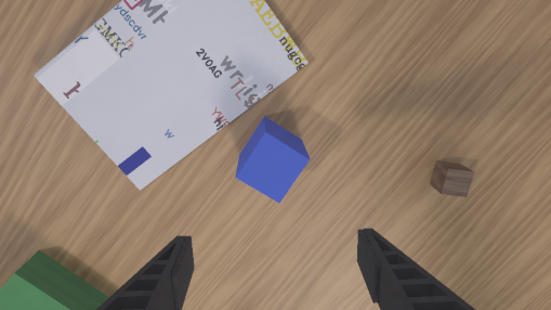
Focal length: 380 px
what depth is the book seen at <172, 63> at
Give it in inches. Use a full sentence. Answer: The camera sees the book seen at <172, 63> at a depth of 11.3 in.
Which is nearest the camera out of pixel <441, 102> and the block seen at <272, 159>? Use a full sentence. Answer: Measured from the camera, the closer of pixel <441, 102> and the block seen at <272, 159> is the block seen at <272, 159>.
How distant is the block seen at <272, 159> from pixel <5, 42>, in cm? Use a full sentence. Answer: From pixel <5, 42> to the block seen at <272, 159> it is 22.4 cm.
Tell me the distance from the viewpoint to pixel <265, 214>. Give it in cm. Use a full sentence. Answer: Relative to the camera, pixel <265, 214> sits at a depth of 33.9 cm.
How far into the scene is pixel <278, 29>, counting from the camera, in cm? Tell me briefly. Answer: The distance from the camera to pixel <278, 29> is 28.3 cm.
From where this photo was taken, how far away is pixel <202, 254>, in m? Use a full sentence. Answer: Relative to the camera, pixel <202, 254> sits at a depth of 0.348 m.
